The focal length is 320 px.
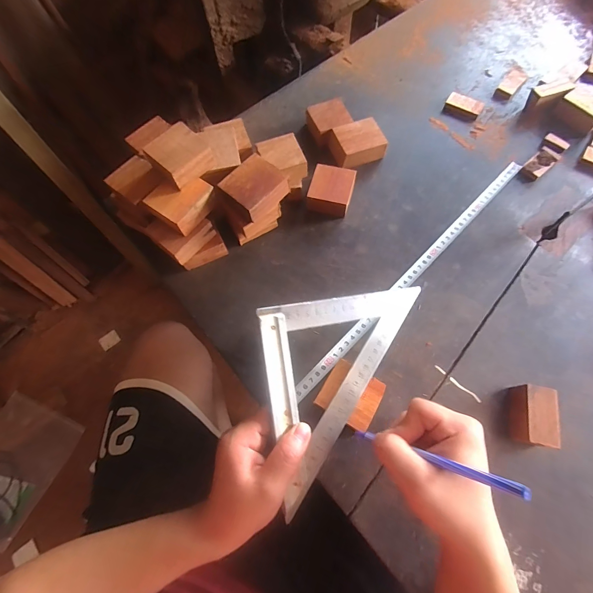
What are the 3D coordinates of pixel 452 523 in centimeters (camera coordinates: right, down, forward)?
(11.0, 16.0, 22.6)

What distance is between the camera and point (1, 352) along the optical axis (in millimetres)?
1262

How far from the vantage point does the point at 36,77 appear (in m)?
0.943

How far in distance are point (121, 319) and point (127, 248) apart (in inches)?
11.44

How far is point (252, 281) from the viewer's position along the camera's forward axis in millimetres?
415

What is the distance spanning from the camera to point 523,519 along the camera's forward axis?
313 millimetres

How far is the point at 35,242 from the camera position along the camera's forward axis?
3.808 ft

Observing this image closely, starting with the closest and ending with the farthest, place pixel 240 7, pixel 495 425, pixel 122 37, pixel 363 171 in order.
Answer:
1. pixel 495 425
2. pixel 363 171
3. pixel 240 7
4. pixel 122 37

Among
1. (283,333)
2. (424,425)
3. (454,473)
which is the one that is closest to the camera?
(454,473)

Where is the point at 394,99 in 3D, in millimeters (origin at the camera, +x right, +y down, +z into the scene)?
(160, -323, 523)

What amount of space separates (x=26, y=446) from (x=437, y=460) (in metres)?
1.442

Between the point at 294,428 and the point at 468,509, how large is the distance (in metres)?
0.142

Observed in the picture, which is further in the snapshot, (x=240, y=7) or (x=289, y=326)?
(x=240, y=7)

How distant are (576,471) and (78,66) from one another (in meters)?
1.473

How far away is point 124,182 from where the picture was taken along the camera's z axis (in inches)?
14.65

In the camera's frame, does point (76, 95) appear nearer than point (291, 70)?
No

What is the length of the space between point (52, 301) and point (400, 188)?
4.771 ft

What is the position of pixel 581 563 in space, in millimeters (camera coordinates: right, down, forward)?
(267, 250, 301)

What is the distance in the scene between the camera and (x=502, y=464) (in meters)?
0.331

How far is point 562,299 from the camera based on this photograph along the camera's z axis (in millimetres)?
394

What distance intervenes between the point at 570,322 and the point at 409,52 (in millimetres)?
507

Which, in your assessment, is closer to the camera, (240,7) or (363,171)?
(363,171)

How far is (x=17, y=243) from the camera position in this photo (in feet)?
3.752
